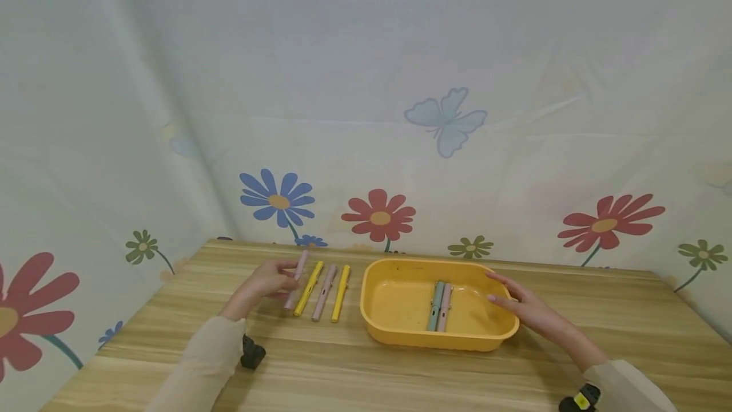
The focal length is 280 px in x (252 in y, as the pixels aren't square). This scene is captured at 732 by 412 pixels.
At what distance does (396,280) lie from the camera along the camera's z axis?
0.53m

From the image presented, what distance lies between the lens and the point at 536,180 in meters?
0.49

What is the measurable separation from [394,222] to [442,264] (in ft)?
0.44

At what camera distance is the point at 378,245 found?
632 millimetres

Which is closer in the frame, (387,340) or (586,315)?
(387,340)

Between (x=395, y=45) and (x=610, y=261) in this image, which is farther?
(x=610, y=261)

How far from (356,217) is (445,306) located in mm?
251

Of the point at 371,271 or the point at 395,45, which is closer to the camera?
the point at 395,45

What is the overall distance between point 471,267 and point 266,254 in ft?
1.42

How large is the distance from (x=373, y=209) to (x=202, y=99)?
0.36m

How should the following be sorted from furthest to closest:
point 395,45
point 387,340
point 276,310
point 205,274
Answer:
point 205,274 → point 276,310 → point 387,340 → point 395,45

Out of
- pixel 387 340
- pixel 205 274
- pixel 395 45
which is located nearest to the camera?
pixel 395 45

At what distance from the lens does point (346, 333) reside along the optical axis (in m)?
0.46

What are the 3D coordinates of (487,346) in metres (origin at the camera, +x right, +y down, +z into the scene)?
(0.182, 0.242, 0.442)

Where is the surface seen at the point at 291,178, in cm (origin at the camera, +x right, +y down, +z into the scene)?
(-15.1, -6.0, 52.4)

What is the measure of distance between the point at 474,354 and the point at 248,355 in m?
0.33

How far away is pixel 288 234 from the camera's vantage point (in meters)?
0.64

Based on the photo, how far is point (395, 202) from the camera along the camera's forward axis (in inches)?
21.58

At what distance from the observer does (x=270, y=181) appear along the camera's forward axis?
20.89 inches

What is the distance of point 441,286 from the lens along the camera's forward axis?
1.765 feet

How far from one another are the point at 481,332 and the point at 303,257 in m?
0.35

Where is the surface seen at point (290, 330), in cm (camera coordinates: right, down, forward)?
(-13.5, 22.4, 46.3)

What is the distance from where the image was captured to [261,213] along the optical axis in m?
0.59
